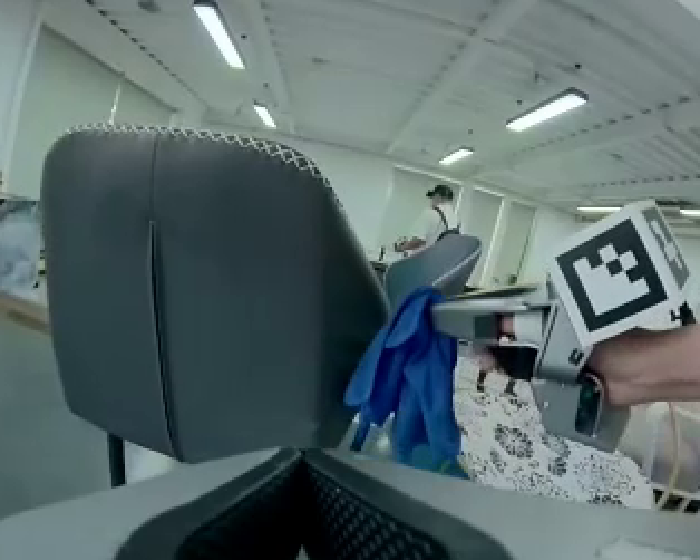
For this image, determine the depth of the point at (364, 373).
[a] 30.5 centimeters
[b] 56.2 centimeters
a
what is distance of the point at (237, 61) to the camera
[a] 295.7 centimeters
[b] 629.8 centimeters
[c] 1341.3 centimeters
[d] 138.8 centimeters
a
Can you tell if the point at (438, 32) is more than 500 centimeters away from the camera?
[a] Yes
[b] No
b
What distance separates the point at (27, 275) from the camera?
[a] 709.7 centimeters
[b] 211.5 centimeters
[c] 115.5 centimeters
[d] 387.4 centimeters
b
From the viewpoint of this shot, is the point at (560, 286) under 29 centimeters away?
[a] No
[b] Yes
b
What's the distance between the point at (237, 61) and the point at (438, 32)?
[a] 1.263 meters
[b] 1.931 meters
b
